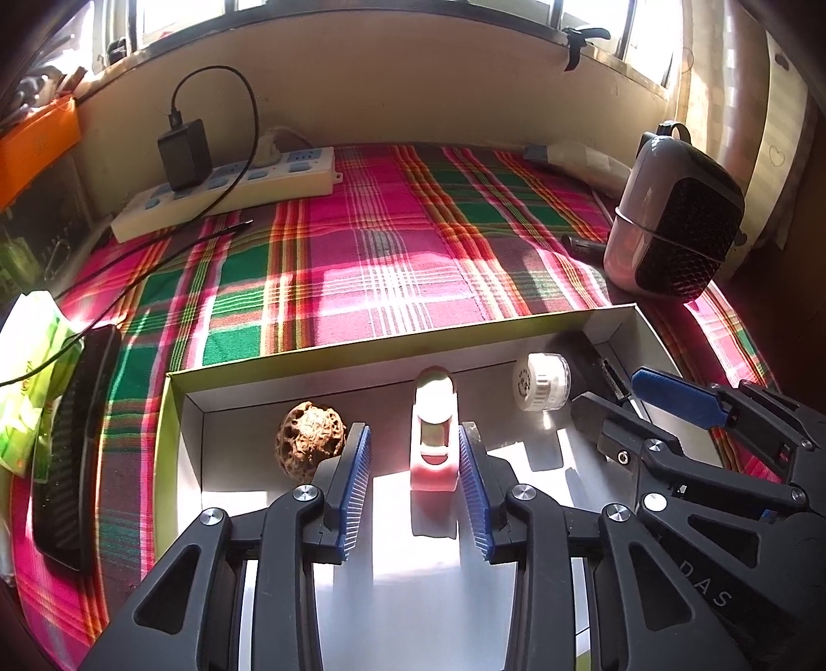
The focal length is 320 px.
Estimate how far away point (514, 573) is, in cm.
10.2
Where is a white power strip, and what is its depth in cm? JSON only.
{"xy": [280, 188], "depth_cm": 24.0}
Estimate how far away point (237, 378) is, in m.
0.119
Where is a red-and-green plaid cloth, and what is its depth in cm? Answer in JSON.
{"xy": [361, 257], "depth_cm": 20.4}
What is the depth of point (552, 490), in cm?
12.4
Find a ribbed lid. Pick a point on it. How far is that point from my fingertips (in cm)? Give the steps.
Where the fingertips would meet: pixel (412, 433), depth: about 13.1 cm
Ribbed lid: pixel (540, 381), depth: about 12.7 cm
Forward = object depth - fingertip depth = 12.7 - 13.1 = -0.4 cm
Right of the fingertips: about 5.4 cm
Down from the fingertips: about -2.2 cm
Straight-line distance = sqrt(forward^2 + right^2 + down^2) = sqrt((-0.4)^2 + 5.4^2 + (-2.2)^2) = 5.8 cm
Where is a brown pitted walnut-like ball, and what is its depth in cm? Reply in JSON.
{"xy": [309, 439], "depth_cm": 10.4}
